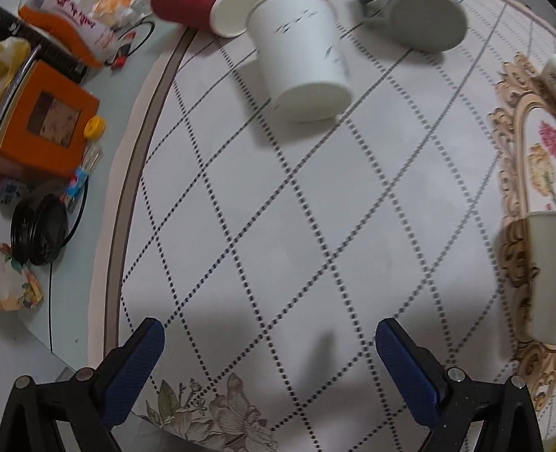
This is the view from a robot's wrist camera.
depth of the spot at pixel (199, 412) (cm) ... 16
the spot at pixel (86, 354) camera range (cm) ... 19
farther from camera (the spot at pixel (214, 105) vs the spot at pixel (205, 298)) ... spot at pixel (214, 105)
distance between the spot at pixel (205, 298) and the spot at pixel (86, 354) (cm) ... 18
